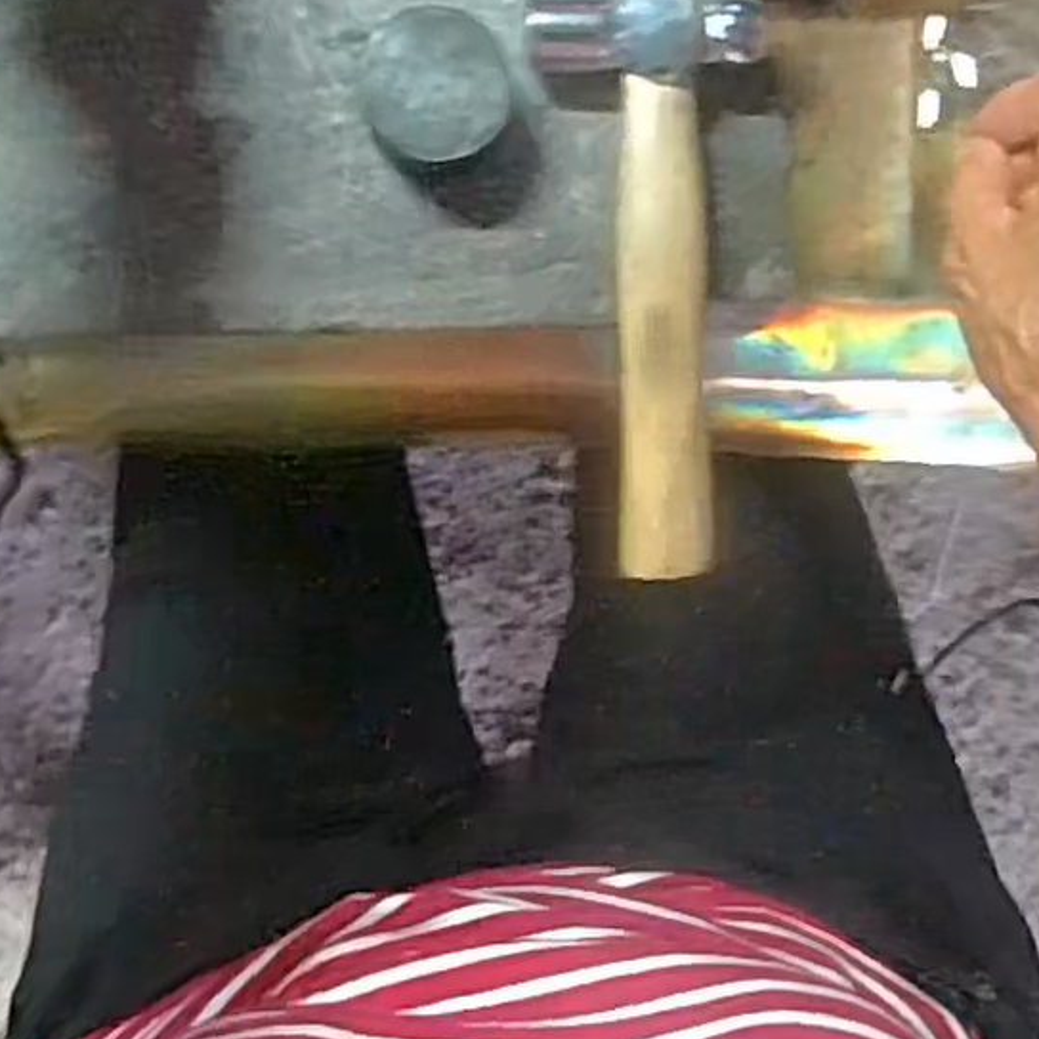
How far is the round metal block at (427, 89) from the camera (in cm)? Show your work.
Edges: (436, 5), (436, 173)
Actual span ≈ 4.3 cm
Apparent span = 173 − 5 = 168 px
Focal length ≈ 1190 px
Depth = focal length × actual span ÷ apparent span = 1190 × 4.3 ÷ 168 = 30.5 cm
